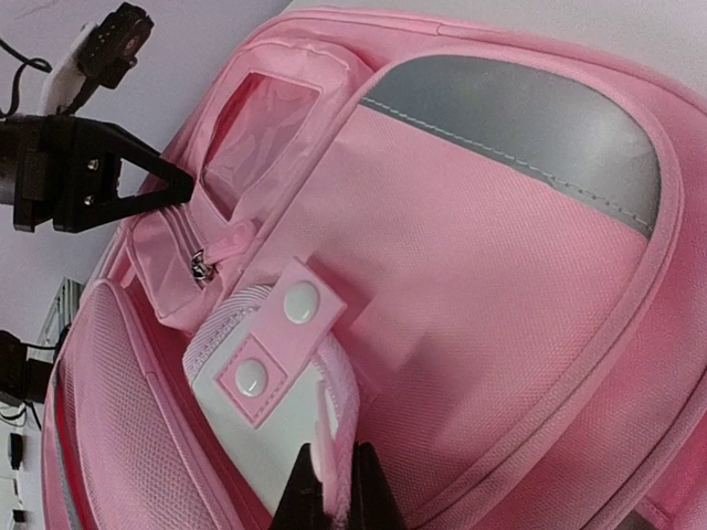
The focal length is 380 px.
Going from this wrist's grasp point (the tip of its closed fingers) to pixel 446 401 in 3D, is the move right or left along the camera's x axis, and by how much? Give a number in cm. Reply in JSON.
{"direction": "right", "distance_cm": 2.7}

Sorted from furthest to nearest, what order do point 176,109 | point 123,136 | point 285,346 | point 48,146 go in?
point 176,109 → point 123,136 → point 48,146 → point 285,346

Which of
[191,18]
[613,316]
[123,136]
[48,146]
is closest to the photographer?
[613,316]

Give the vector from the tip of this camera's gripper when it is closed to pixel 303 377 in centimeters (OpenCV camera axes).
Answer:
(-1.5, -1.8, 1.7)

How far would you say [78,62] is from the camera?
16.6cm

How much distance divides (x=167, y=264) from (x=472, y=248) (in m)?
0.15

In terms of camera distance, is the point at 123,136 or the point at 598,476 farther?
the point at 123,136

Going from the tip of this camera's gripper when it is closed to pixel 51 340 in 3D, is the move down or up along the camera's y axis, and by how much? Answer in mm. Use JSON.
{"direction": "down", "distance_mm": 83}

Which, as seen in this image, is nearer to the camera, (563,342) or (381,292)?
(563,342)

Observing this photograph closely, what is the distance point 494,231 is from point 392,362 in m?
0.05

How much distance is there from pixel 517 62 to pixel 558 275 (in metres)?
0.09

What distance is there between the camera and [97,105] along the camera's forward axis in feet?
1.38

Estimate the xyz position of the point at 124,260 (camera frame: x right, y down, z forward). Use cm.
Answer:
(-13.6, -0.4, 20.7)

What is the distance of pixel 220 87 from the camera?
0.21m

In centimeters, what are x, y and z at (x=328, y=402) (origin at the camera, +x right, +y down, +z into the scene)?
(-0.5, 3.8, 10.0)

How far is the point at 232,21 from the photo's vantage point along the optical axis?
458 mm

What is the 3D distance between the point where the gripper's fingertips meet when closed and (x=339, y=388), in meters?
0.02

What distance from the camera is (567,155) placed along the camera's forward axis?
0.10 m

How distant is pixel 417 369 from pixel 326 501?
2.10 inches

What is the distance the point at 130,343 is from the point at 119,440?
0.05 m

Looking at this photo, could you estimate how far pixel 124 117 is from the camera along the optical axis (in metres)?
0.45

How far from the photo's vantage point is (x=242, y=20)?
465mm

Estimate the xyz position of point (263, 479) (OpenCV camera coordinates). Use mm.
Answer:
(-27, 70, 109)

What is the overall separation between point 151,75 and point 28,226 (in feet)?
1.28

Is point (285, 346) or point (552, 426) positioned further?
point (285, 346)

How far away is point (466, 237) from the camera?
0.12m

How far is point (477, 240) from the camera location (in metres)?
0.11
